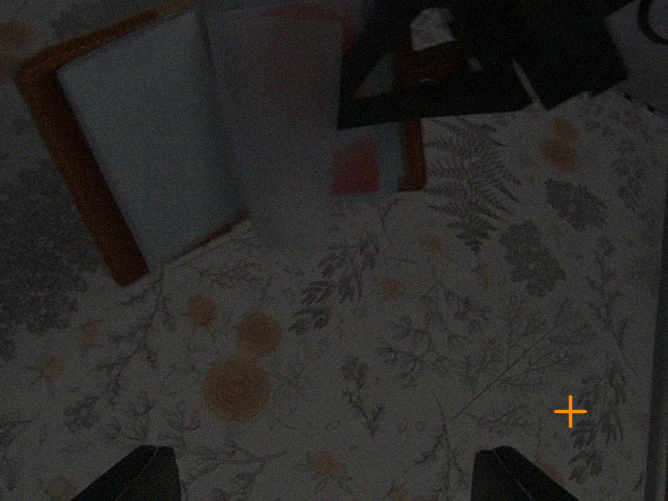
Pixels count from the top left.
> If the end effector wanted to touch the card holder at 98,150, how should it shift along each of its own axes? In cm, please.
8.4 cm to the left; 1.4 cm up; 14.5 cm forward
